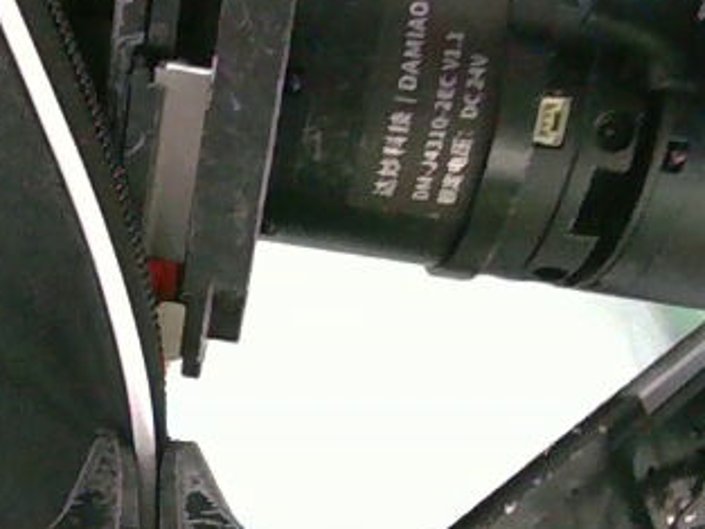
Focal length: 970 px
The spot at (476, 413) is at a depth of 15.1 inches.
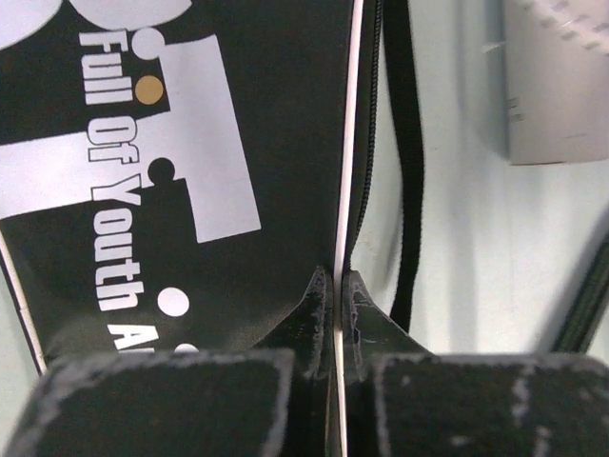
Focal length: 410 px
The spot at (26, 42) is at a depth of 7.4 inches.
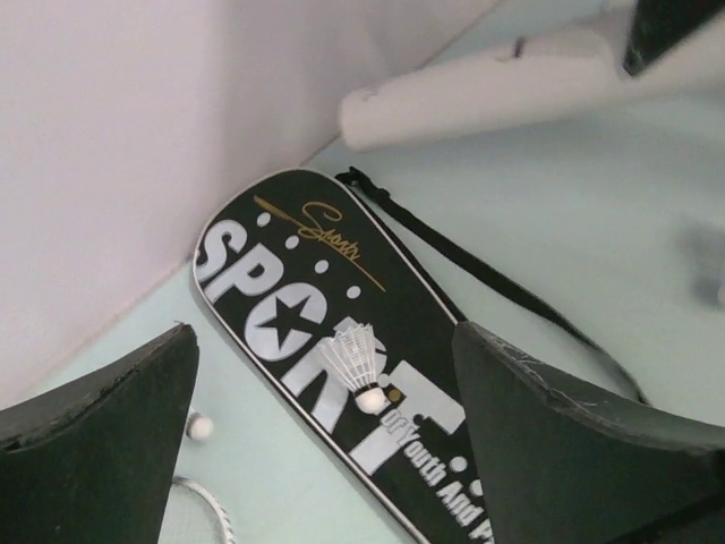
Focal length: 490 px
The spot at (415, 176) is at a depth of 25.4 inches.
